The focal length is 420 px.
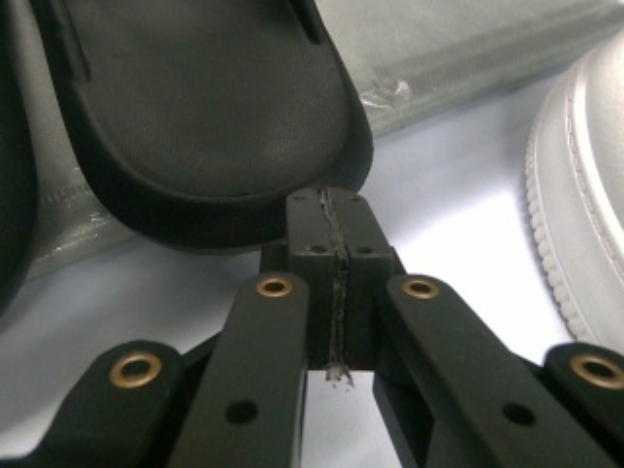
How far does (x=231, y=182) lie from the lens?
0.107 m

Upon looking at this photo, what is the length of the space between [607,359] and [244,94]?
0.106m

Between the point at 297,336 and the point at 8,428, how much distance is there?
3.55 inches

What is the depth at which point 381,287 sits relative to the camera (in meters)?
0.083

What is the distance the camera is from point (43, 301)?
120 mm

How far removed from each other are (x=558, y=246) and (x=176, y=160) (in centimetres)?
12.0

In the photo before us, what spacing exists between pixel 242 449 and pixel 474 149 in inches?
6.25

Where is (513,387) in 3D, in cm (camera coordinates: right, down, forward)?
(2.6, 2.0, 5.5)

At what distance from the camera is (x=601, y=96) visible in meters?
0.138

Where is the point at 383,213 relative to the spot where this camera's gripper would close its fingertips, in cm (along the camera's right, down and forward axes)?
(2.5, -0.3, 4.4)

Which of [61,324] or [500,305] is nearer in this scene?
[61,324]

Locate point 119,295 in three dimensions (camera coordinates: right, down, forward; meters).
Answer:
(-0.058, 0.018, 0.124)

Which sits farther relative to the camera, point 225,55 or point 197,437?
point 225,55

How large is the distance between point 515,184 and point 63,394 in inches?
6.61

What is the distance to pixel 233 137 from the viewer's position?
0.115 m

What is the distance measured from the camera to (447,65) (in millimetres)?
196

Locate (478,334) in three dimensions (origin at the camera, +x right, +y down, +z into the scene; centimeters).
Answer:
(2.5, 1.5, 6.6)

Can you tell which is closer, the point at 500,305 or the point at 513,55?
the point at 500,305

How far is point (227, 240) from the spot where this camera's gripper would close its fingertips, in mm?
22

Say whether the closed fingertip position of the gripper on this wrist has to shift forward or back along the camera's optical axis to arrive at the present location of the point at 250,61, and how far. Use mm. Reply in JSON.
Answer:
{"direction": "forward", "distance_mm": 25}

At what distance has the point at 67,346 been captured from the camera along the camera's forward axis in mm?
115

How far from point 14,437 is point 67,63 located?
0.337ft

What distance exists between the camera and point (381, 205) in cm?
15.4

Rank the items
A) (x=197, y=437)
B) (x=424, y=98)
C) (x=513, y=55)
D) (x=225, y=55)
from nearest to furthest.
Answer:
(x=197, y=437) < (x=225, y=55) < (x=424, y=98) < (x=513, y=55)

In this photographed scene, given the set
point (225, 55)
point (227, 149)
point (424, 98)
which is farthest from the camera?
point (424, 98)

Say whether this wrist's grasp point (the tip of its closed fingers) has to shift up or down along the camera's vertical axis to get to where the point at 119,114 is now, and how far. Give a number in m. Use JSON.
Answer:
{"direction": "up", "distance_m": 0.029}

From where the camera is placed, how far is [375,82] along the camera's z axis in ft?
0.603
